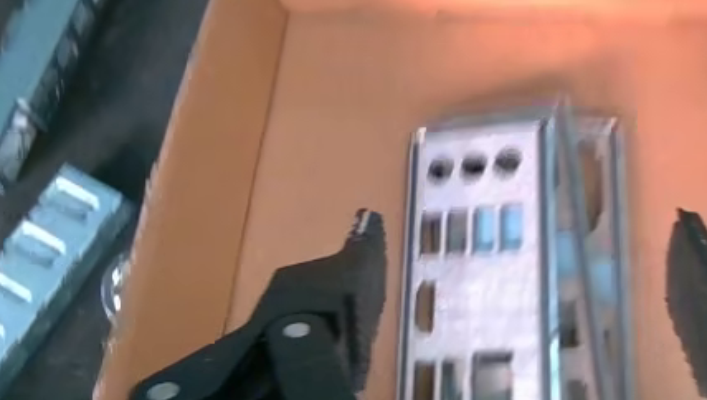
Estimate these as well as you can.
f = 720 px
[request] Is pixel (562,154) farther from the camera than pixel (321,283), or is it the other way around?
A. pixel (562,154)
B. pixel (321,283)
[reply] A
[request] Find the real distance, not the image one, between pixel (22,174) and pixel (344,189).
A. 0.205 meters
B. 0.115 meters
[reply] A
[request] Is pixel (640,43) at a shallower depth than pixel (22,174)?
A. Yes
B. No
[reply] A
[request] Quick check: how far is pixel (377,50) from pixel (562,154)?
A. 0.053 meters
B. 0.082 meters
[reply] B
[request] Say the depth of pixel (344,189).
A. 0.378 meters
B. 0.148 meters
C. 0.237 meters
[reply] C
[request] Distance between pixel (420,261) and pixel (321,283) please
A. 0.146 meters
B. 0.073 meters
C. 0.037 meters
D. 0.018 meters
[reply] B
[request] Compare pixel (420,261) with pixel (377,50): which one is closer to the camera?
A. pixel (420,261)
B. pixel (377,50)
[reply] A
